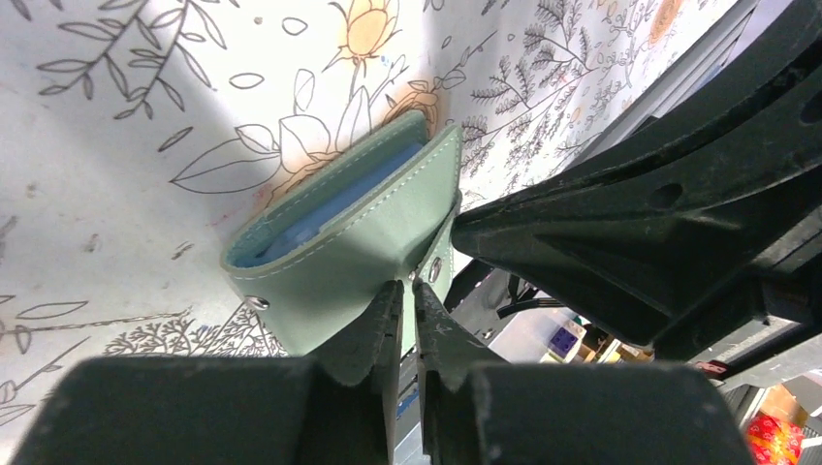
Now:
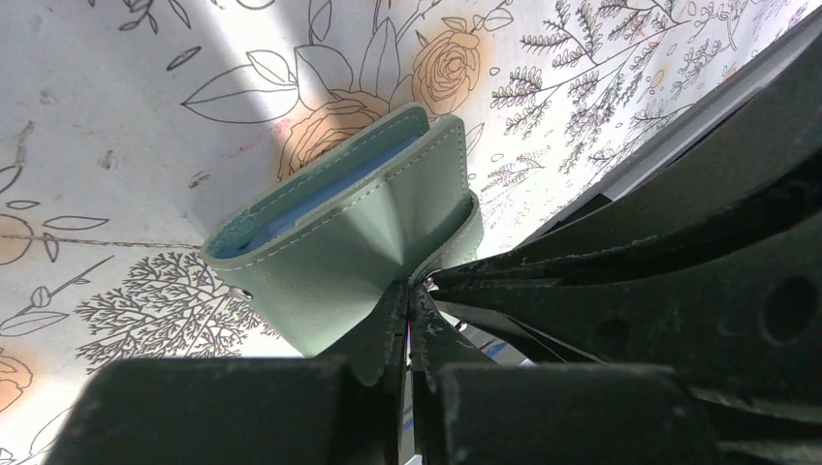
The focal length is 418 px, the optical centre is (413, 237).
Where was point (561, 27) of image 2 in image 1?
[503, 81]
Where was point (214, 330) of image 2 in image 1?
hidden
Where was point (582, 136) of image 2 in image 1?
[517, 168]
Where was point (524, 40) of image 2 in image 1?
[474, 94]
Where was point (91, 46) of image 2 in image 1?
[85, 137]
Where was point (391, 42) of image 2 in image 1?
[364, 106]
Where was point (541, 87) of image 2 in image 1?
[486, 131]
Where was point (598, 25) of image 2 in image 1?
[531, 77]
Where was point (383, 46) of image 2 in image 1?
[357, 110]
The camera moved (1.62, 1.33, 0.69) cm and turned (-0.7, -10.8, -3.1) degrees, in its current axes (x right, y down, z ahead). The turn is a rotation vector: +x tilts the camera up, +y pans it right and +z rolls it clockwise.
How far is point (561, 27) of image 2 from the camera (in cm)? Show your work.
In image 1: (503, 81)
Lens distortion: small
With the camera's turn undone = (503, 81) rotated by (0.7, 10.8, 3.1) degrees = (600, 73)
Shift in y = 73 − 27 = 46 px
Pixels from centre = 73 − 237 = -164 px
Depth = (focal length × move down − pixels from centre × move ahead) ÷ shift = (418 × 1.33 − (-164) × 0.69) ÷ 46 = (555.94 − (-113.16)) ÷ 46 = 669.1 ÷ 46 = 14.5 cm
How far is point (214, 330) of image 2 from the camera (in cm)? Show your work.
In image 1: hidden, so can't triangulate
Estimated depth ≈ 13.0 cm
